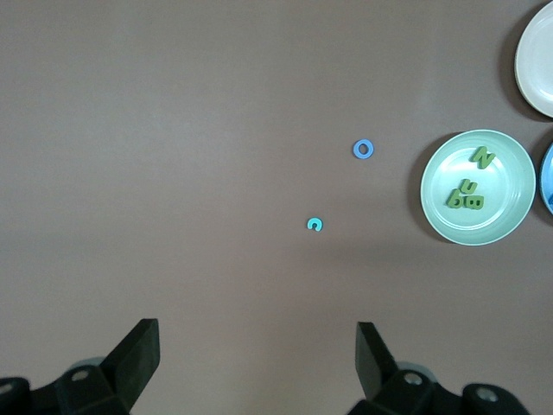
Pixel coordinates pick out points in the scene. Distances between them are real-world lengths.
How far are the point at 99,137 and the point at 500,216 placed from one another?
0.714m

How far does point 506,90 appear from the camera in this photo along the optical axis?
571 millimetres

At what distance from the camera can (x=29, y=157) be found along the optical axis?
576 millimetres

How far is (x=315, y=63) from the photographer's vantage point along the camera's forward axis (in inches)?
22.11

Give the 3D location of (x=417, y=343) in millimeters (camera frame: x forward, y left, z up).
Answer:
(630, -262, -251)

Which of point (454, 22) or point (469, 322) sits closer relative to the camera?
point (454, 22)

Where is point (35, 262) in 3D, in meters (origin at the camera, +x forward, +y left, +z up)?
(0.600, 0.440, -0.093)

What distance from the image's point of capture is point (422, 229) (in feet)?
1.972

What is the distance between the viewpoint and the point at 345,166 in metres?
0.585

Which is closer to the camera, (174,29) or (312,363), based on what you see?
(174,29)

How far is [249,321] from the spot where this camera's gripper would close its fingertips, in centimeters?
48.0

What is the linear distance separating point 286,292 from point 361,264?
14.6 centimetres

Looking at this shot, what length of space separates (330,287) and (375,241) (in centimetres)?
11.7

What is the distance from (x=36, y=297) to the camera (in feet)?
1.999

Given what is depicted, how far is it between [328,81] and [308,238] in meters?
0.272

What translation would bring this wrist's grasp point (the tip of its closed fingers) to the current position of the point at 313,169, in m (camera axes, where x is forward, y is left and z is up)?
(0.420, -0.069, 0.134)

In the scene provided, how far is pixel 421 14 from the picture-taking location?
554 mm

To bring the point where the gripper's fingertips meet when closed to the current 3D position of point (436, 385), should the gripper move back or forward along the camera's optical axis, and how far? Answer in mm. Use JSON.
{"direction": "back", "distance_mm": 59}

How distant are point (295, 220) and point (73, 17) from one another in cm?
49.8

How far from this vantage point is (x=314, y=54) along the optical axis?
560 mm

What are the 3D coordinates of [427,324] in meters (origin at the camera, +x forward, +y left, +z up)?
(0.625, -0.278, -0.213)

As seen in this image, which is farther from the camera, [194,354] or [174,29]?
[194,354]

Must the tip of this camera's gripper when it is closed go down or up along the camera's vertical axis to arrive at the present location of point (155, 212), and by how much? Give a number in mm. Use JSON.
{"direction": "up", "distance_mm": 60}

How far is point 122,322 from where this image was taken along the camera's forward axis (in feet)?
2.026

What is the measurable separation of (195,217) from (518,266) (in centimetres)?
59.6
